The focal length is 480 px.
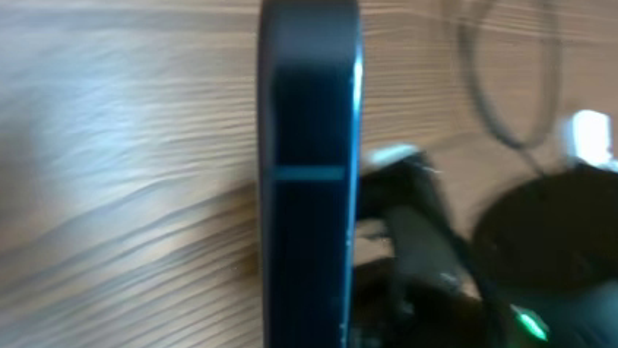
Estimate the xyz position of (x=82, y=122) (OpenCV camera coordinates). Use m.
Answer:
(-0.115, -0.026, 0.243)

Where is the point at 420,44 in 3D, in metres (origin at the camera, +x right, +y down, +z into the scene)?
(0.090, -0.104, 0.393)

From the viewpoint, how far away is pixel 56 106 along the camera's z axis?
236mm

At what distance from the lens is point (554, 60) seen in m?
0.520

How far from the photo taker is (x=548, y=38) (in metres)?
0.514

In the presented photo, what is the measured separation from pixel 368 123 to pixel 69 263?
222 millimetres

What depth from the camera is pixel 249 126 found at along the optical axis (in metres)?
0.299

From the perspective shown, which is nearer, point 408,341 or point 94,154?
point 408,341

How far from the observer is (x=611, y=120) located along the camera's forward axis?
0.606 m

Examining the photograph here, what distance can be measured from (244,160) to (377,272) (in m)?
0.111

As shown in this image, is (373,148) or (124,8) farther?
(373,148)

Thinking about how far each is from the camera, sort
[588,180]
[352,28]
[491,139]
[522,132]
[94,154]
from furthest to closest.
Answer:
[522,132] > [491,139] > [94,154] > [588,180] > [352,28]

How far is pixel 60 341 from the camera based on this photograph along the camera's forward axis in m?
0.232

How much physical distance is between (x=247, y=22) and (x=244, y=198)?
0.108 m

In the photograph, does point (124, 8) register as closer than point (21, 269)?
No

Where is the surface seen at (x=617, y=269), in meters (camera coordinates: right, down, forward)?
(0.080, 0.025, 0.120)

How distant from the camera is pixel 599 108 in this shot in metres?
0.586

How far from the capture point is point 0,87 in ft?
0.731

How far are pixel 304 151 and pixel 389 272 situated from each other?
19.6 centimetres

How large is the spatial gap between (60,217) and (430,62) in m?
0.301

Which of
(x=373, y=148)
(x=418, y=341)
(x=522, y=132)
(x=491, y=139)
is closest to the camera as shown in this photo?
(x=418, y=341)

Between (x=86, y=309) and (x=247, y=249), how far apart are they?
97mm

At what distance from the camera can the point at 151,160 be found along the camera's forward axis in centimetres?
26.2
